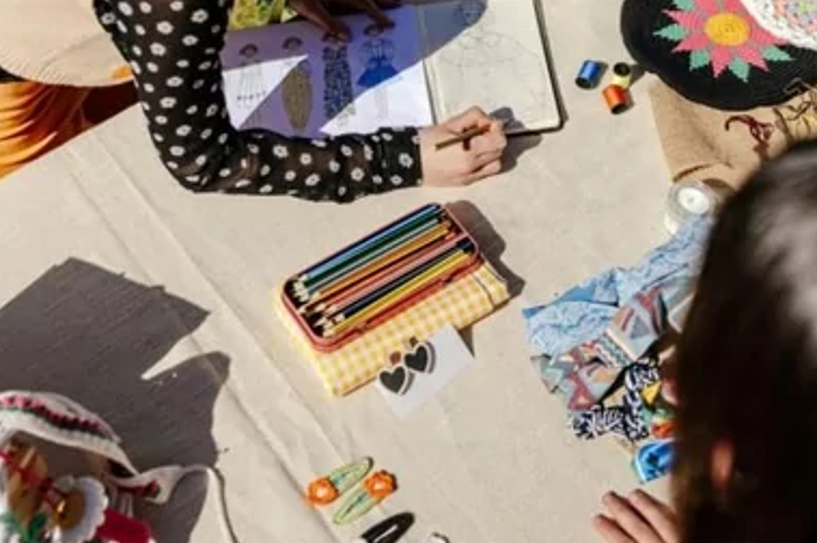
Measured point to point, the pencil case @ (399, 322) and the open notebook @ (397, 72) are 1.1 feet apart.
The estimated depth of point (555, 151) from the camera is 6.1 feet.
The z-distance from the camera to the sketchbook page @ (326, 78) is 6.3 feet.
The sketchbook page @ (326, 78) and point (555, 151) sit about 0.9 feet from each other.
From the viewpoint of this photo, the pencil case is 5.6 feet away.
